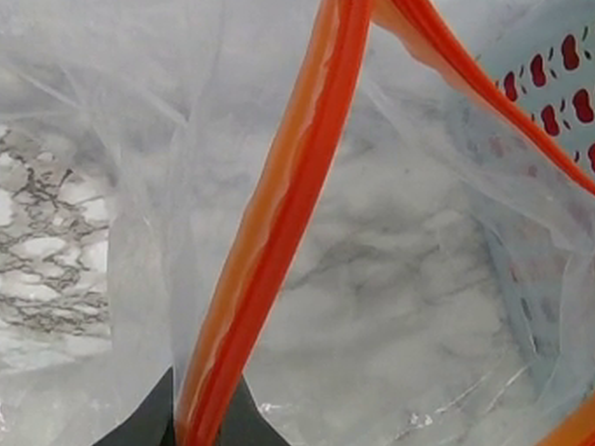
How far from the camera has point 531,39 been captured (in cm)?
32.0

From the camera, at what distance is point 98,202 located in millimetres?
348

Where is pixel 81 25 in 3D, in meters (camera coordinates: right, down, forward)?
(-0.113, -0.103, 0.359)

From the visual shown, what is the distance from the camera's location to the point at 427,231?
1.301 ft

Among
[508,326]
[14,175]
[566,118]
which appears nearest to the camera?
[566,118]

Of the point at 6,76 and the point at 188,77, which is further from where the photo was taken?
the point at 188,77

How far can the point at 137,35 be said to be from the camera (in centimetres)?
36.8

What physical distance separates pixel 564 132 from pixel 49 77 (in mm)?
246

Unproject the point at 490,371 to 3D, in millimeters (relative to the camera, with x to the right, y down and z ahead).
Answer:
(110, 85, 397)

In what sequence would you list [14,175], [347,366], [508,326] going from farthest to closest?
1. [508,326]
2. [347,366]
3. [14,175]

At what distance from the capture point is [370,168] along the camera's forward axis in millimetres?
392

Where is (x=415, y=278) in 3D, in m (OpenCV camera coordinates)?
(0.066, 0.032, 0.391)

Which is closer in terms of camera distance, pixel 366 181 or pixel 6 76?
pixel 6 76

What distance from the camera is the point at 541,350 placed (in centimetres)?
39.3

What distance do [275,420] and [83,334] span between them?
0.363ft

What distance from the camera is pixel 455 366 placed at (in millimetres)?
391

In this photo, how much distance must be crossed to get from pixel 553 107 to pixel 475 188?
0.337 feet

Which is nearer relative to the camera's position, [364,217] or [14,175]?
[14,175]

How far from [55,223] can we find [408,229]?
192mm

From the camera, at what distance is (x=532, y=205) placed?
388 millimetres

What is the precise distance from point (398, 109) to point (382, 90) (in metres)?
0.014

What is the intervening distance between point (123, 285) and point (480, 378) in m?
0.207

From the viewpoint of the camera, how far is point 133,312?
13.62 inches
